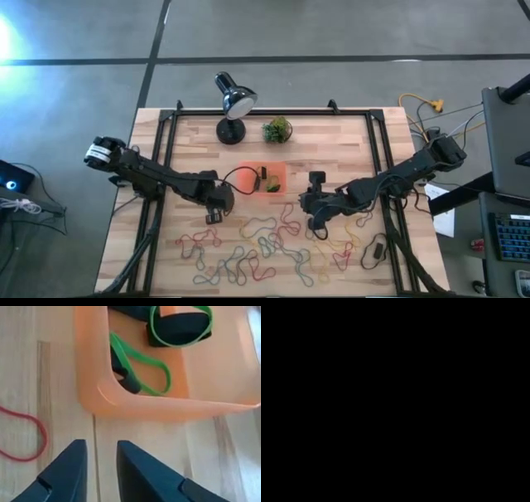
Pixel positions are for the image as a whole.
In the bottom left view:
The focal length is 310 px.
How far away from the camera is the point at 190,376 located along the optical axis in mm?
296

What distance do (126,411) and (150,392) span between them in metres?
0.054

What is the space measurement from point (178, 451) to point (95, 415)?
0.079 metres

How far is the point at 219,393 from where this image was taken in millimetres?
269

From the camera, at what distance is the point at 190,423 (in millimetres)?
282

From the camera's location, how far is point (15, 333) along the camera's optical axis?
0.734 ft

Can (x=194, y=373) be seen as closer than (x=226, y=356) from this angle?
No

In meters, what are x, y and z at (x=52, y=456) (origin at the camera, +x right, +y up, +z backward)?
(-0.055, -0.037, -0.210)

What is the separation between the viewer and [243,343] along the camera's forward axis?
255 mm

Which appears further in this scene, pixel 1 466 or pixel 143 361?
pixel 143 361

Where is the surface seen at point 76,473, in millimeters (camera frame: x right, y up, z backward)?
(-14, -17, -76)

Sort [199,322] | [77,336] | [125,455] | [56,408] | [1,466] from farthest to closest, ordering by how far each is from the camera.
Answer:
1. [199,322]
2. [77,336]
3. [56,408]
4. [1,466]
5. [125,455]

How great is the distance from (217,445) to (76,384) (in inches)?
5.51

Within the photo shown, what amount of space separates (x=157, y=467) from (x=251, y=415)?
0.869 feet

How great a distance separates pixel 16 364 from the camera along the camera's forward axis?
217 millimetres

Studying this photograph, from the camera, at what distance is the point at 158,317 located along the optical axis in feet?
0.899

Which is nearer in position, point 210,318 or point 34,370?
point 34,370

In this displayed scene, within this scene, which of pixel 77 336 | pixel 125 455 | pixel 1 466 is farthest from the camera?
pixel 77 336

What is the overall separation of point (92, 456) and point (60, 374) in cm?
6.7

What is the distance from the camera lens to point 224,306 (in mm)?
274

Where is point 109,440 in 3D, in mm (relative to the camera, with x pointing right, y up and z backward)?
(-17, -28, -237)

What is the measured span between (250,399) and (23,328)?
0.178m

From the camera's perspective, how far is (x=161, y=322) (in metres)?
0.271
